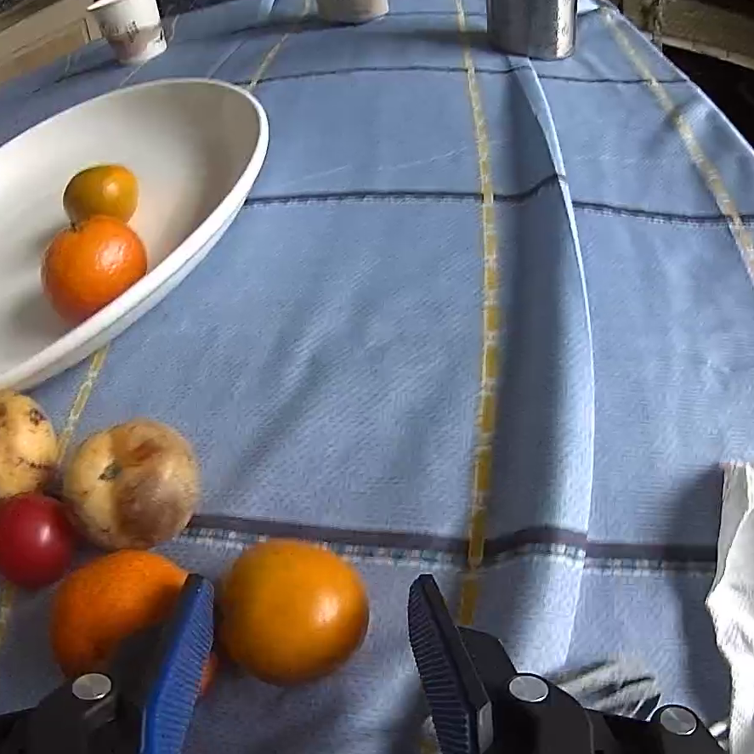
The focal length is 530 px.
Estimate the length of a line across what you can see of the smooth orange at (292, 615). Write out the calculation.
Real span: about 3.4 cm
Edges: (292, 539), (292, 685)
Apparent span = 685 - 539 = 146 px
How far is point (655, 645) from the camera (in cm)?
12.1
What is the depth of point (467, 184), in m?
0.22
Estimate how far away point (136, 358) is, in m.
0.20
